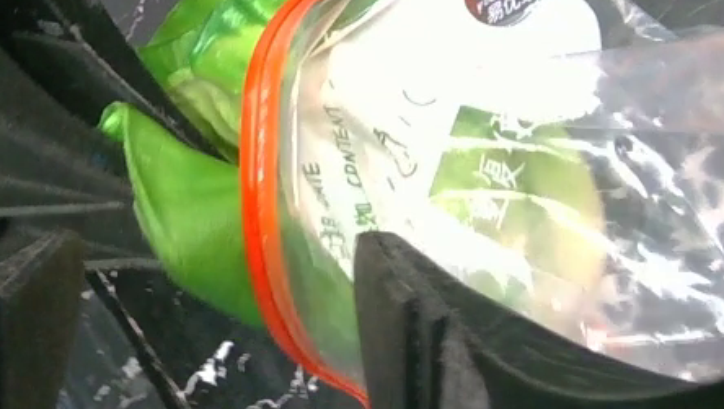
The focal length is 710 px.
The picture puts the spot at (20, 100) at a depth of 15.7 cm.
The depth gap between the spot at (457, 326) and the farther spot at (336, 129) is 5.9 cm.
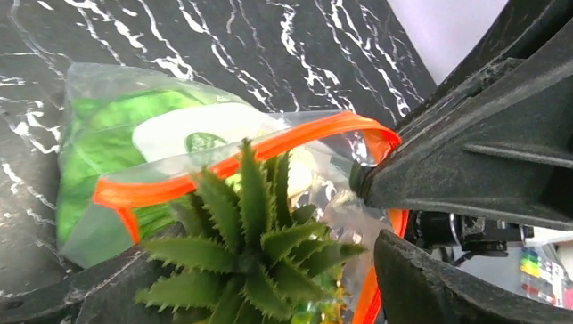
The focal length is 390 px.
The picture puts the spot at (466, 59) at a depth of 14.1 cm.
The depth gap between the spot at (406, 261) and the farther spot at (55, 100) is 20.3 cm.
